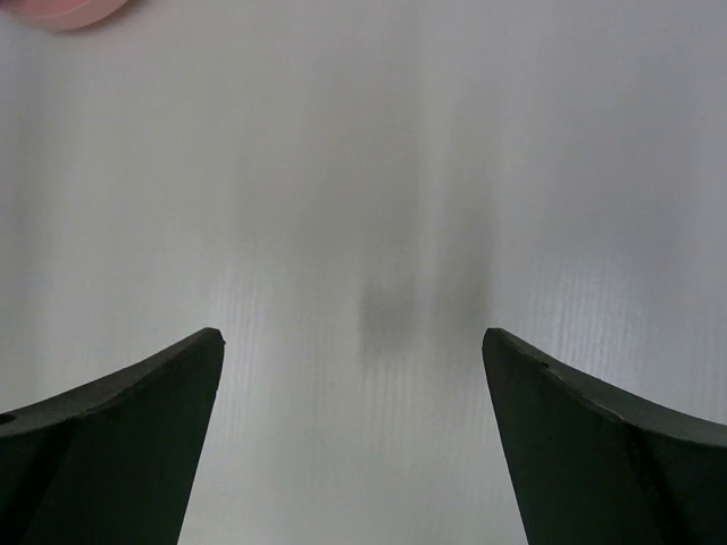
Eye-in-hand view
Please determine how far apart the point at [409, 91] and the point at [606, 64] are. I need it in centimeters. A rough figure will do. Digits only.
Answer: 10
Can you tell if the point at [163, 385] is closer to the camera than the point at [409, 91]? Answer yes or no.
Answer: yes
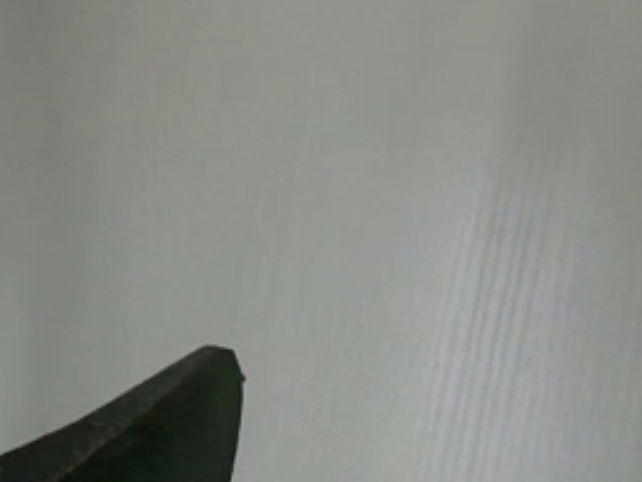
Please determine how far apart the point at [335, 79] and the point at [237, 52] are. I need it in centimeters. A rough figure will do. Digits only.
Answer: 5
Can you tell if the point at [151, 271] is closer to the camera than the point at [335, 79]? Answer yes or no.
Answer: no
